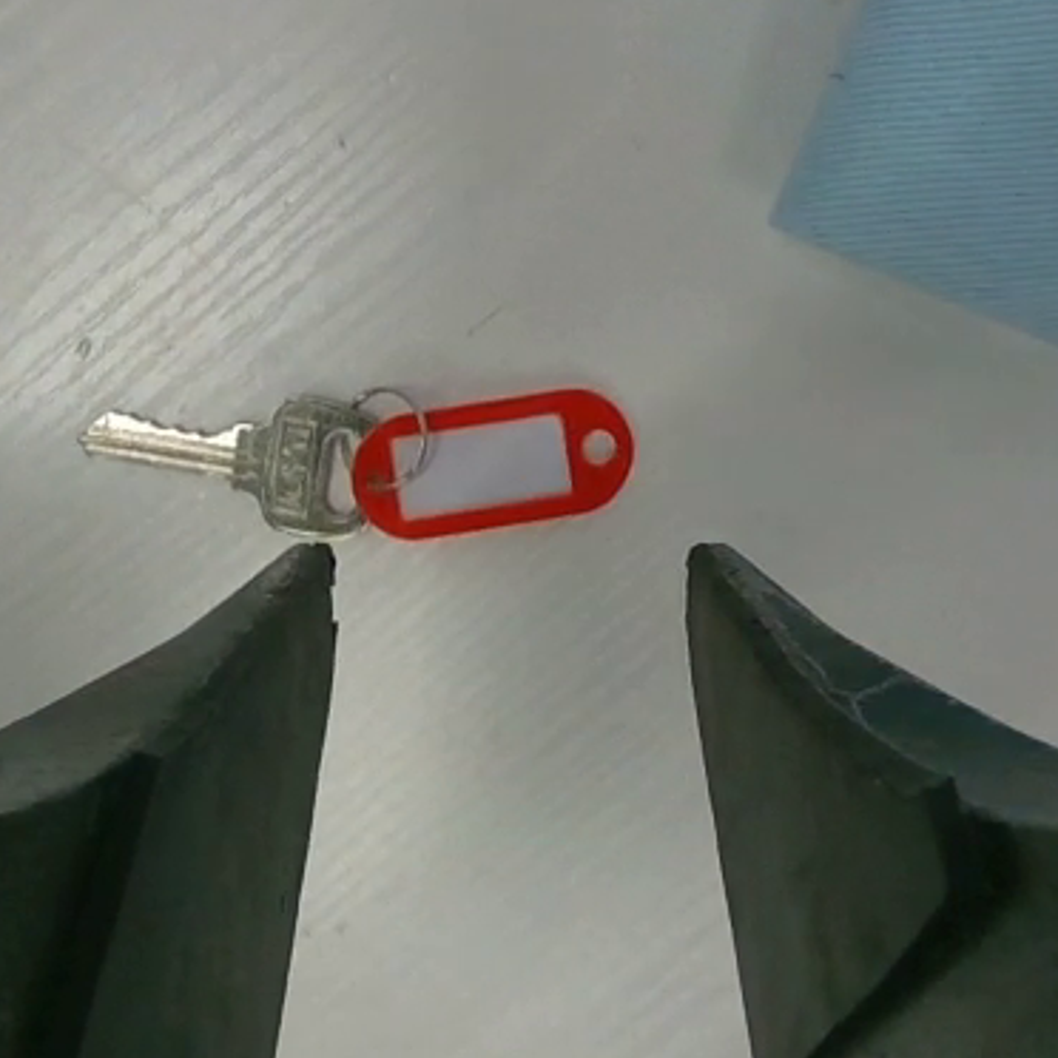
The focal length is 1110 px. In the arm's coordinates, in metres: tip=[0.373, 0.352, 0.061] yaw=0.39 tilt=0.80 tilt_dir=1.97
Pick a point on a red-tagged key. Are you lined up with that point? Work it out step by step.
Red-tagged key: pixel (547, 456)
Going straight down, the gripper lands at: (516, 510)
Gap right in the image ≈ 0.006 m
Gap up in the image ≈ 0.009 m
Image right, in the arm's axes = (cos(yaw), sin(yaw)) = (cos(0.39), sin(0.39)) = (0.925, 0.380)
Image up, in the arm's axes = (-sin(yaw), cos(yaw)) = (-0.380, 0.925)
Move = gap right × image right + gap up × image up = 0.006 × (0.925, 0.380) + 0.009 × (-0.380, 0.925) = (0.002, 0.011) m
New position = tip + move = (0.373, 0.352) + (0.002, 0.011) = (0.375, 0.363) m
Distance to move = √(0.002² + 0.011²) = 0.011 m
Lined up (within 0.02 m)? 0.011 < 0.02, so yes
